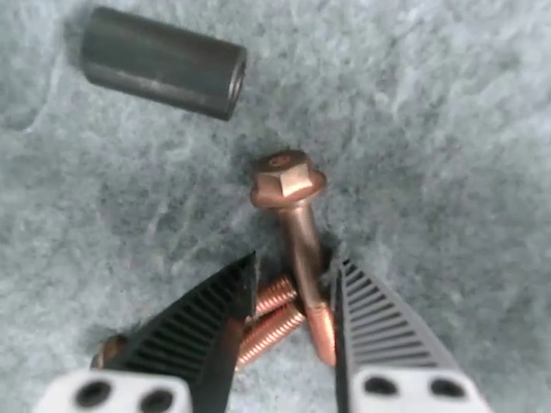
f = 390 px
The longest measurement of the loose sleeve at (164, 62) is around three centimetres.
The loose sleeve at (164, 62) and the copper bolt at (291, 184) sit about four centimetres from each other.
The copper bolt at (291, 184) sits nine centimetres from the camera.
